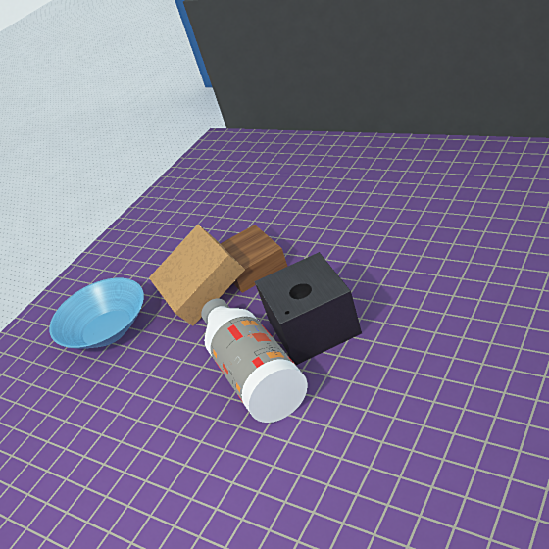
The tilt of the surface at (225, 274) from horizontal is 90°.
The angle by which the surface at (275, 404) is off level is 90°.
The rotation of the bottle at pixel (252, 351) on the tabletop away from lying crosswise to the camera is 62°.
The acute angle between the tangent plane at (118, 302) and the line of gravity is 47°.
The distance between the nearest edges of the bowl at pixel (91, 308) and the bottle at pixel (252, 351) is 8.1 cm.
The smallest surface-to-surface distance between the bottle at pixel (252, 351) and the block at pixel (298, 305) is 0.8 cm.
